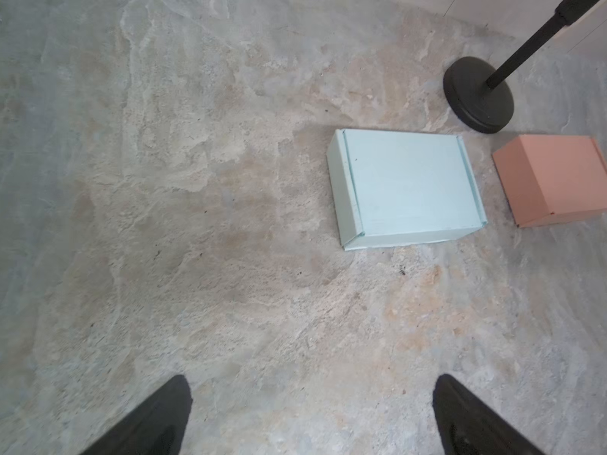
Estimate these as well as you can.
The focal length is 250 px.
Operator: how far is the orange box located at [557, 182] off the gripper line vertically in the hand cam
Robot: The up/down offset of the orange box from the tool axis, in the end effector's frame, is 0.7 centimeters up.
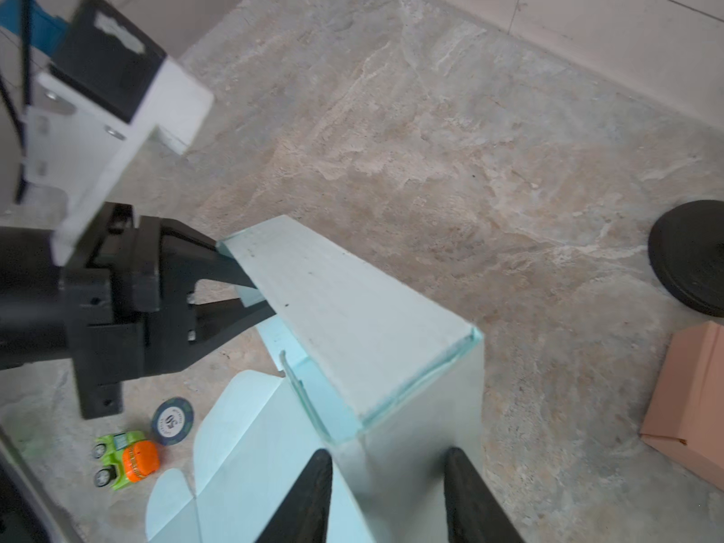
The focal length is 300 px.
Operator: how far is the paper box located at [378, 357] off the gripper line vertically in the hand cam
Robot: The up/down offset of the paper box located at [378, 357] from the tool axis, in the end effector's frame, is 3.8 centimeters up.
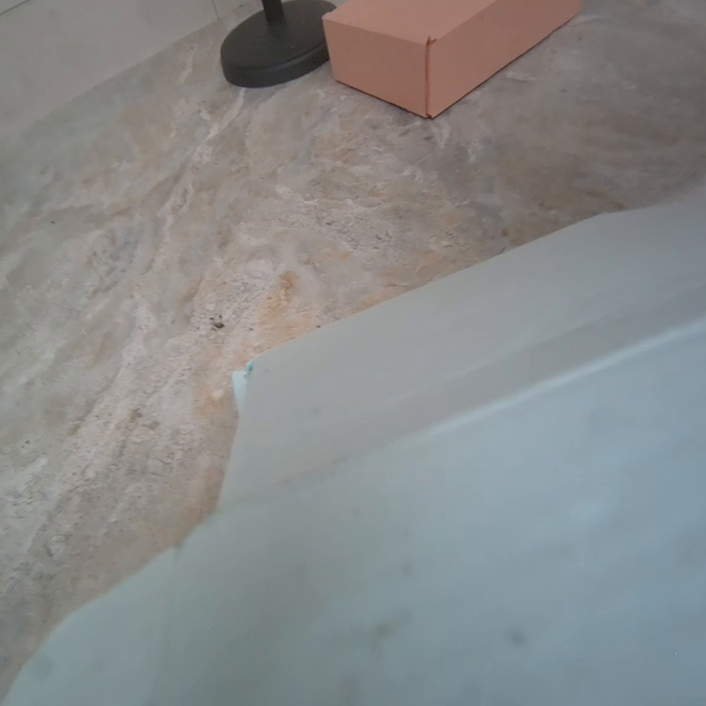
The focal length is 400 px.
Operator: how far is the round-based stand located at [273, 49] off the gripper line vertically in the hand cam
Robot: The up/down offset of the round-based stand from the tool axis, in the end effector's frame, is 16.3 centimeters up.
